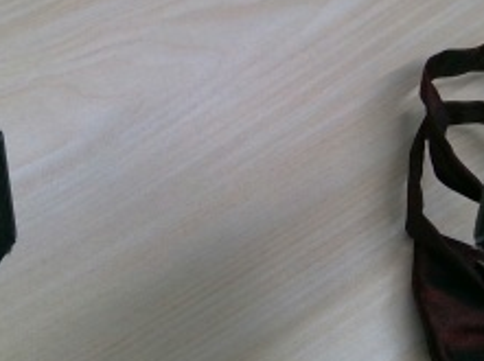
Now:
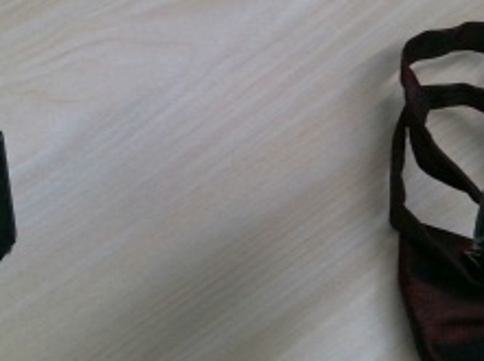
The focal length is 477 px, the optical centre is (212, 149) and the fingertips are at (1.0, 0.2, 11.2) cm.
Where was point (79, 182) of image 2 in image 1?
[106, 175]
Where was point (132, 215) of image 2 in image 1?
[156, 210]
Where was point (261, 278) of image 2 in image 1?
[278, 279]
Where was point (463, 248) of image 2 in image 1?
[477, 258]
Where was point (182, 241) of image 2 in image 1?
[203, 238]
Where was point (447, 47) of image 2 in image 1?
[466, 66]
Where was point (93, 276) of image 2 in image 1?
[115, 267]
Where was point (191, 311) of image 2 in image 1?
[209, 307]
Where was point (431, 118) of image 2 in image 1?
[450, 132]
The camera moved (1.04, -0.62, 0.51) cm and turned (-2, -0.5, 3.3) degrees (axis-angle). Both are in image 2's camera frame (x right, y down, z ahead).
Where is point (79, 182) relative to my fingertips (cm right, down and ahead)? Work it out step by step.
Same point in image 1: (106, 175)
Lens distortion: small
Corrected for the turn = (106, 175) rotated by (2, 0.5, -3.3) degrees = (112, 164)
Disparity in x = 112 − 79 = 33 px
Pixels from centre = 112 − 212 = -100 px
Depth = (focal length × move right − pixels from centre × move ahead) / disparity = (477 × 1.04 − (-100) × 0.51) / 33 = (496.08 − (-51)) / 33 = 547.08 / 33 = 16.6 cm
Right of the camera = (x − centre x) × depth / focal length = (79 − 212) × 16.6 / 477 = -4.6 cm
Down from the camera = (y − centre y) × depth / focal length = (182 − 149) × 16.6 / 477 = 1.1 cm
From the fingertips = (right, down, depth) − fingertips = (-4.6, 1.1, 16.6) − (1.0, 0.2, 11.2) = (-5.6, 0.9, 5.4) cm
Would closing now pinch that exact spot? no
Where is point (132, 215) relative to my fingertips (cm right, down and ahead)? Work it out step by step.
Same point in image 1: (156, 210)
Lens distortion: small
Corrected for the turn = (156, 210) rotated by (2, 0.5, -3.3) degrees = (164, 196)
Disparity in x = 164 − 132 = 32 px
Pixels from centre = 164 − 212 = -48 px
Depth = (focal length × move right − pixels from centre × move ahead) / disparity = (477 × 1.04 − (-48) × 0.51) / 32 = (496.08 − (-24.48)) / 32 = 520.56 / 32 = 16.3 cm
Right of the camera = (x − centre x) × depth / focal length = (132 − 212) × 16.3 / 477 = -2.7 cm
Down from the camera = (y − centre y) × depth / focal length = (215 − 149) × 16.3 / 477 = 2.3 cm
From the fingertips = (right, down, depth) − fingertips = (-2.7, 2.3, 16.3) − (1.0, 0.2, 11.2) = (-3.7, 2.1, 5.1) cm
Would closing now pinch that exact spot? no
